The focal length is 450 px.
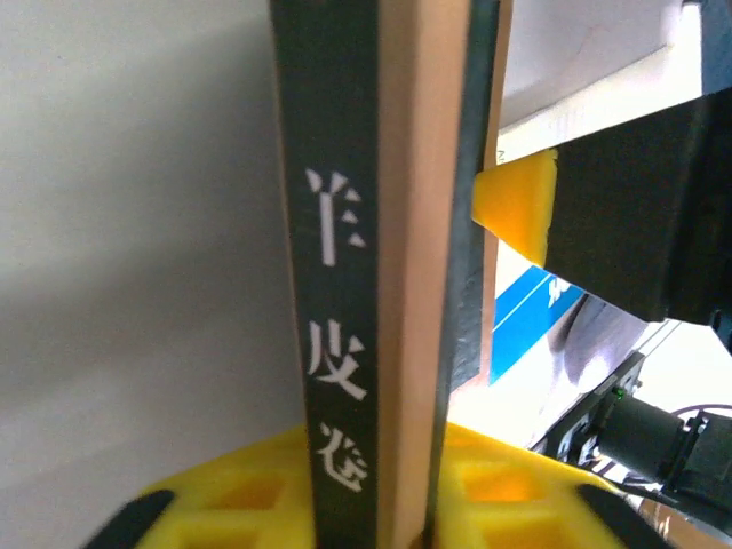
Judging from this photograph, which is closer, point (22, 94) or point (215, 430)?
point (22, 94)

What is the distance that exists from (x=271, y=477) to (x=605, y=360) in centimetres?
28.9

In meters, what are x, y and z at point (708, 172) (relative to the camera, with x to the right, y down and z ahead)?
(0.085, -0.025, 0.111)

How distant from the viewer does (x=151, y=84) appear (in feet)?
0.300

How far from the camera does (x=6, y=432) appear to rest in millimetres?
93

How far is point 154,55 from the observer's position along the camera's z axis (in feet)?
0.296

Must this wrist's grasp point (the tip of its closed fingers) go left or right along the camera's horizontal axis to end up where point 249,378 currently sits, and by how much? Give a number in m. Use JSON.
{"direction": "left", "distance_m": 0.036}

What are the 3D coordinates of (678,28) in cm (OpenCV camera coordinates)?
(19.4, -15.2, 27.8)

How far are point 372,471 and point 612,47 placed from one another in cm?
25.5

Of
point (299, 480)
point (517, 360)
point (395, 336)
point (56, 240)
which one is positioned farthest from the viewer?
point (517, 360)

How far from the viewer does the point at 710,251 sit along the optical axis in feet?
0.373

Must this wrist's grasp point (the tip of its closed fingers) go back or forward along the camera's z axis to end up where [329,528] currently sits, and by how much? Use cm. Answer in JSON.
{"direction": "back", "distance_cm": 3.7}

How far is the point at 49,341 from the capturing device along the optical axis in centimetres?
9.3

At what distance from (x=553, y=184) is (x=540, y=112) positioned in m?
0.085

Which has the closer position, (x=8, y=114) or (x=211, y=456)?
(x=8, y=114)

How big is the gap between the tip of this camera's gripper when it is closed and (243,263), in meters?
0.056

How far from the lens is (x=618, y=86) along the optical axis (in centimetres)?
24.2

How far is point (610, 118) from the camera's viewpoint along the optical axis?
247mm

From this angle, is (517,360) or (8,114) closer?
(8,114)

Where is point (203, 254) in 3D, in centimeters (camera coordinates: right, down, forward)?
(-4.0, -0.4, 11.0)

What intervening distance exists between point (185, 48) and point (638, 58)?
0.261m

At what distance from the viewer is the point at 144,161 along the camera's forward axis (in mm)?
95

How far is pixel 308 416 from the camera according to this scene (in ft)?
0.174

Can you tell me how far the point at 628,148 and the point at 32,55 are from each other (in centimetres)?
13.1

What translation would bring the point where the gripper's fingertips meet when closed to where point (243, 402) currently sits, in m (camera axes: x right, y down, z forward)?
(-0.038, 0.004, 0.039)

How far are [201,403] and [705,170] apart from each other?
0.144 meters

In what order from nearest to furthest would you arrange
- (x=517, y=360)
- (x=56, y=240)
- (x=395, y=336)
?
(x=395, y=336) < (x=56, y=240) < (x=517, y=360)
